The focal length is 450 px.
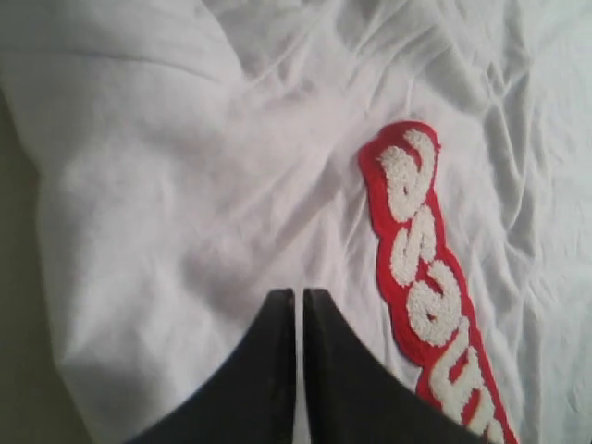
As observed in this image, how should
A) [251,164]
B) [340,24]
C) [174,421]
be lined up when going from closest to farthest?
[174,421] < [251,164] < [340,24]

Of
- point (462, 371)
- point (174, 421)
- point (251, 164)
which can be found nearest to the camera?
point (174, 421)

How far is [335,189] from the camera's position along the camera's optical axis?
193mm

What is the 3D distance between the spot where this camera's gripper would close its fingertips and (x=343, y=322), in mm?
26

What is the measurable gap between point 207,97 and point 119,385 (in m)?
0.090

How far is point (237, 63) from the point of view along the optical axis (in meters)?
0.161

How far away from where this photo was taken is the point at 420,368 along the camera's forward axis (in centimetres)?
23.0

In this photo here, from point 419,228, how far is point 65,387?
0.554 feet

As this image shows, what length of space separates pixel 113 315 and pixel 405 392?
0.086 metres

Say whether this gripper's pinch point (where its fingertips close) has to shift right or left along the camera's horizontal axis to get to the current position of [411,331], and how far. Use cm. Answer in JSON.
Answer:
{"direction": "right", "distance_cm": 5.6}

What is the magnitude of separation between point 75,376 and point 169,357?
0.028 m

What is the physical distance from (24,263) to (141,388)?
0.156ft

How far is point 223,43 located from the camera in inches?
6.19

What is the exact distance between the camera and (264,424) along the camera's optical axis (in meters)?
0.062

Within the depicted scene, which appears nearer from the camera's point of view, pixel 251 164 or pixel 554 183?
pixel 251 164

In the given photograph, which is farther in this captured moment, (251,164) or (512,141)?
(512,141)

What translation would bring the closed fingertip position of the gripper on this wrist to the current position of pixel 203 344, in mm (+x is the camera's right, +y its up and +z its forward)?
(-31, -14, 29)

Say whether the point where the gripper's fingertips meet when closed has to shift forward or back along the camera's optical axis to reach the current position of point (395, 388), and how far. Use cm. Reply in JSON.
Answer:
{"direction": "back", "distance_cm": 4.7}

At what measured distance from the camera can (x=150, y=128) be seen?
13.4cm

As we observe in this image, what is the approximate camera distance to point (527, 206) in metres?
0.317

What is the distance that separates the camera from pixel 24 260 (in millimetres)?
120

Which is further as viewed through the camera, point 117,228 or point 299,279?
point 299,279

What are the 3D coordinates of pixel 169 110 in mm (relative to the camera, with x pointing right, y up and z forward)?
(-38, 27, 138)

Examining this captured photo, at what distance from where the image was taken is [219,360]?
0.152 m

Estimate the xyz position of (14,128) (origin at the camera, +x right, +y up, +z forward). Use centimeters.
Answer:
(-7.3, 1.9, 12.0)

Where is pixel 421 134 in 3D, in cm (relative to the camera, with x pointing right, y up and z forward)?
(6.3, 3.3, 22.5)
